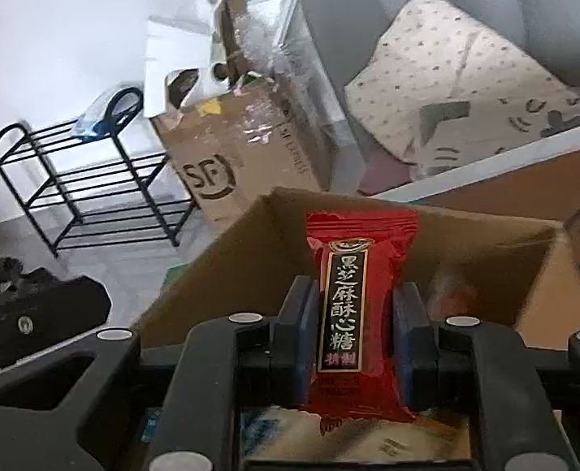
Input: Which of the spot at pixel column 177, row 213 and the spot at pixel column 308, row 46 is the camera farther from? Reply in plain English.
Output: Ranking the spot at pixel column 177, row 213 and the spot at pixel column 308, row 46 by depth, the farther comes out as the spot at pixel column 177, row 213.
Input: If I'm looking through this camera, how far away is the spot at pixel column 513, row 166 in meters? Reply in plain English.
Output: The spot at pixel column 513, row 166 sits 0.42 metres from the camera.
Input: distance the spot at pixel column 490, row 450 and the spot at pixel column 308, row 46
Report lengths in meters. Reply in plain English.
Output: The spot at pixel column 490, row 450 and the spot at pixel column 308, row 46 sit about 1.83 metres from each other.
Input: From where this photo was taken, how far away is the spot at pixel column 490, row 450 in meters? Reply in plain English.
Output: The spot at pixel column 490, row 450 appears at a camera distance of 0.06 metres.
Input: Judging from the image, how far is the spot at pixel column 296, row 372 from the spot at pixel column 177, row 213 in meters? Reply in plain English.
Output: The distance from the spot at pixel column 296, row 372 to the spot at pixel column 177, row 213 is 2.01 metres.
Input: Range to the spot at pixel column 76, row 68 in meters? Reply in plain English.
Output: By my estimate, the spot at pixel column 76, row 68 is 1.98 metres from the camera.
